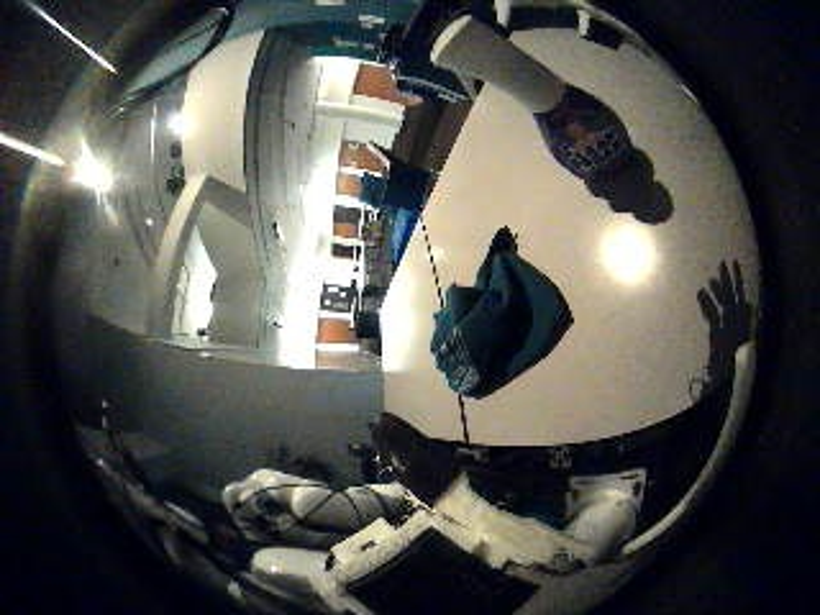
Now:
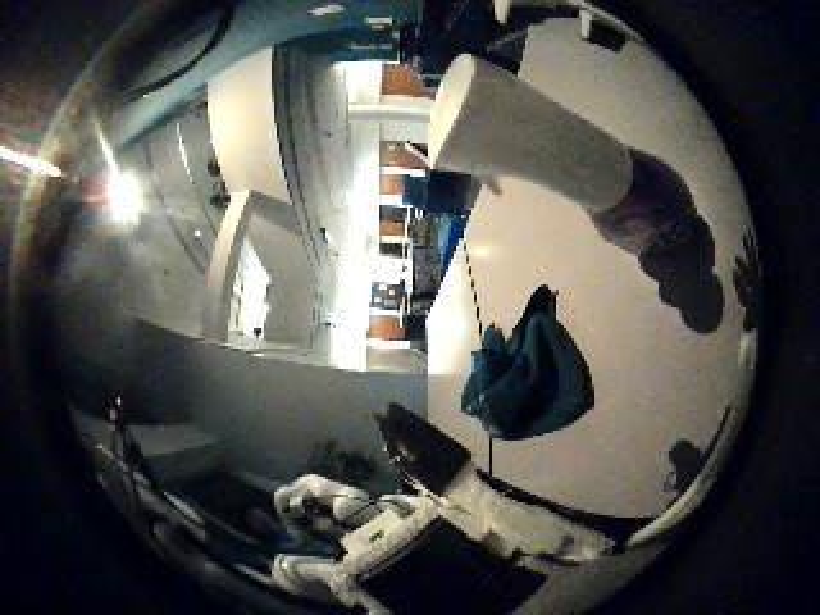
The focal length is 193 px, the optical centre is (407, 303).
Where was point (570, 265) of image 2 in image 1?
[526, 210]
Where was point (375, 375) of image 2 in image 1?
[328, 374]
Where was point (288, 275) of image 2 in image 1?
[236, 272]
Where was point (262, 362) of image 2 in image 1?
[209, 361]
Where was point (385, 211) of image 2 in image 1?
[340, 211]
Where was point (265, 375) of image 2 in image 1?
[211, 375]
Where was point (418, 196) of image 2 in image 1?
[376, 195]
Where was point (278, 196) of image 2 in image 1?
[234, 184]
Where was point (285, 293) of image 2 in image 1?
[232, 291]
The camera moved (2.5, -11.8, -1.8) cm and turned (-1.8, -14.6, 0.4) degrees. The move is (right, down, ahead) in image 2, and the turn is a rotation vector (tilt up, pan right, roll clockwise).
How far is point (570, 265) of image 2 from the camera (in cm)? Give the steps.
Same point in image 1: (526, 210)
Lens distortion: too large to triangulate
Depth by eye: about 24.3 cm
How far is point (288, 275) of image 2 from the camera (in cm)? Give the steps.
Same point in image 1: (236, 272)
Lens distortion: too large to triangulate
Depth by eye: about 408.4 cm
